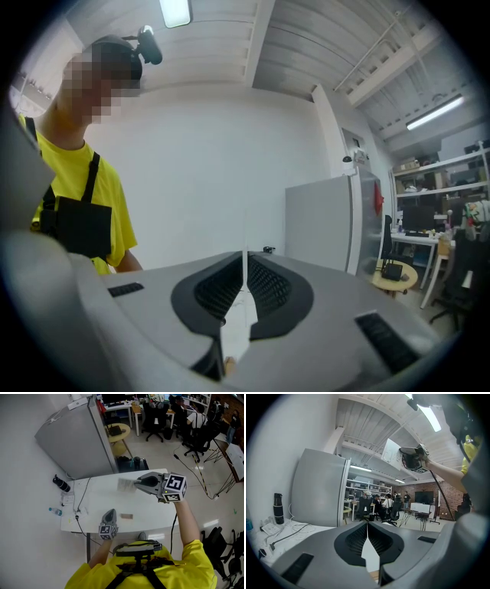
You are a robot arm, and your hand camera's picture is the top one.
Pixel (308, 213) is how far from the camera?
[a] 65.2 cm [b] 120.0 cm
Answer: a
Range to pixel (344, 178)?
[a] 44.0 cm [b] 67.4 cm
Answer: a
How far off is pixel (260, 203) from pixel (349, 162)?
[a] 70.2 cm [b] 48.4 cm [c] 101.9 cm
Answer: a
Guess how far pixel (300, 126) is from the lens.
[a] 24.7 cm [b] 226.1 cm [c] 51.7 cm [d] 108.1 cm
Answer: d
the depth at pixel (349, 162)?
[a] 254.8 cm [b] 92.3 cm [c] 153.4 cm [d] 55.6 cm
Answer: d
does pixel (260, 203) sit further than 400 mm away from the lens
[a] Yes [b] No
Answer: a
